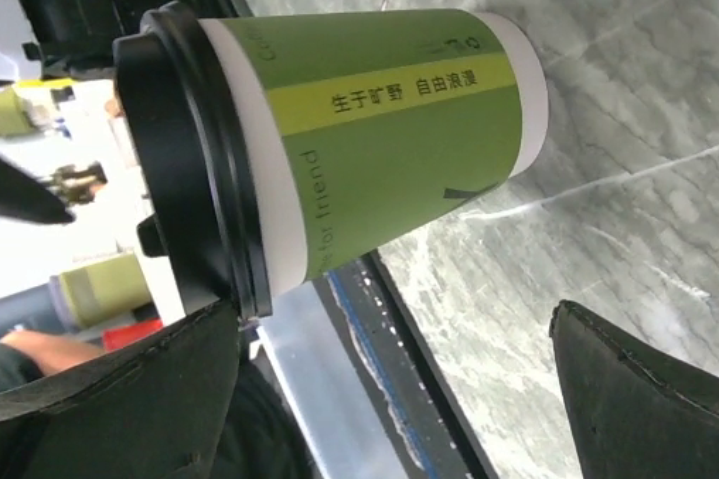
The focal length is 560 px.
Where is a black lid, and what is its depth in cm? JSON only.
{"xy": [171, 82], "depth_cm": 12.4}
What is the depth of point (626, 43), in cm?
15.2
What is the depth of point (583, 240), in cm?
19.2
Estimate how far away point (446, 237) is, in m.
0.274
